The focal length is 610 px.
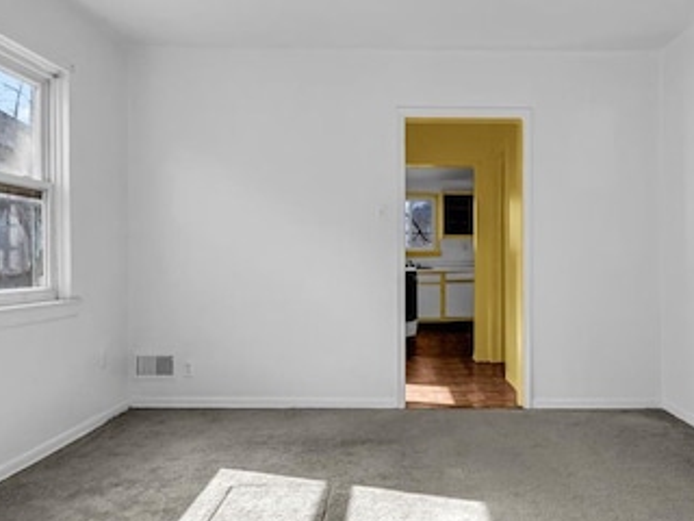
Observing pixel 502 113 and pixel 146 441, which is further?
pixel 502 113

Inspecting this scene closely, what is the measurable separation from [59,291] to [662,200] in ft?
13.1

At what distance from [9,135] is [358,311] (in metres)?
2.36

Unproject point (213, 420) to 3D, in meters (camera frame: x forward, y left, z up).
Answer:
(4.01, 0.86, -1.05)

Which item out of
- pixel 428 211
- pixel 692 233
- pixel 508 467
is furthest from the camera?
pixel 428 211

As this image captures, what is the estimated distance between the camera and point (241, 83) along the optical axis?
4438mm

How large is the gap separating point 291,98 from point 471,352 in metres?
4.05

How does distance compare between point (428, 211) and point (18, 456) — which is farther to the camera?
point (428, 211)

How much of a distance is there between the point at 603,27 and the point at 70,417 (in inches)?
159

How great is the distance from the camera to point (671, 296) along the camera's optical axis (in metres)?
4.11

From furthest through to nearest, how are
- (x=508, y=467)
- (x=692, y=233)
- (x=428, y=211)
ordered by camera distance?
(x=428, y=211), (x=692, y=233), (x=508, y=467)

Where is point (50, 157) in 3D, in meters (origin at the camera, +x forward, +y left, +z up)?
(3.66, 1.70, 0.59)

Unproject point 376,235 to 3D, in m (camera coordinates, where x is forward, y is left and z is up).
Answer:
(4.38, -0.22, 0.17)

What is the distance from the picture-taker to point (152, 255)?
4.44 m

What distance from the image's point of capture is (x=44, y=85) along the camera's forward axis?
362 cm

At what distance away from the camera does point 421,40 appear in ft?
13.8

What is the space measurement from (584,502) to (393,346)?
6.44 ft

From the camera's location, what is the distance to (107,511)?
255 cm

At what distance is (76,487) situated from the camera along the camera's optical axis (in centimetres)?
283

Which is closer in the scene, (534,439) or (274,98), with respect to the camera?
(534,439)

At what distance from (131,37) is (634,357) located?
4139 mm

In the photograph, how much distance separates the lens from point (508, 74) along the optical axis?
4.38 metres

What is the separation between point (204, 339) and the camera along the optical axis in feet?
14.4
